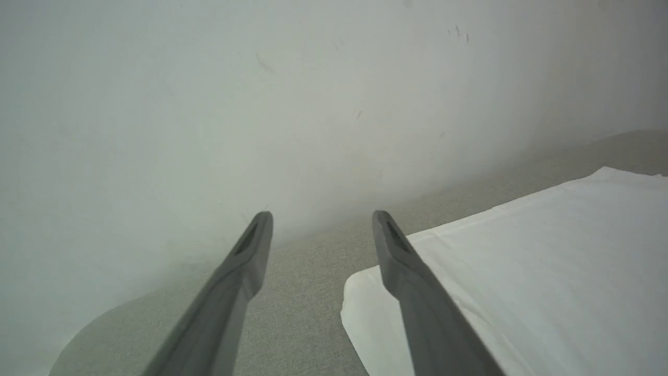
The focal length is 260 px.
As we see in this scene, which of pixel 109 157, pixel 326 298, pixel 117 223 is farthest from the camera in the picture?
pixel 117 223

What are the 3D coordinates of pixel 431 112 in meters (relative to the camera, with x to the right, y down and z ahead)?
(0.165, -0.113, 0.427)

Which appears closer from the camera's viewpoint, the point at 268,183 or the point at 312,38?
the point at 312,38

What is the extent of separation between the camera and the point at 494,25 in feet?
1.20

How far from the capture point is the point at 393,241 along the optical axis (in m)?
0.09

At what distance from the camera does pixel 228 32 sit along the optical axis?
30.2 centimetres

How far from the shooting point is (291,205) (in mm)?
480

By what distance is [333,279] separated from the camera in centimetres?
31.8

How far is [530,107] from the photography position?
465mm

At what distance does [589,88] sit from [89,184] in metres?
0.89

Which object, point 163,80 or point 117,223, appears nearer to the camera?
point 163,80

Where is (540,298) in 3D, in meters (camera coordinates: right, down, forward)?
(0.204, 0.116, 0.243)

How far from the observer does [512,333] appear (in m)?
0.22

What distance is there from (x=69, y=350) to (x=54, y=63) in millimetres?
361

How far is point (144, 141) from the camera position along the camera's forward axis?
0.35 m

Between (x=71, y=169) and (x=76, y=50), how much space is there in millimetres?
176

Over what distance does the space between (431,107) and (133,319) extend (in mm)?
531
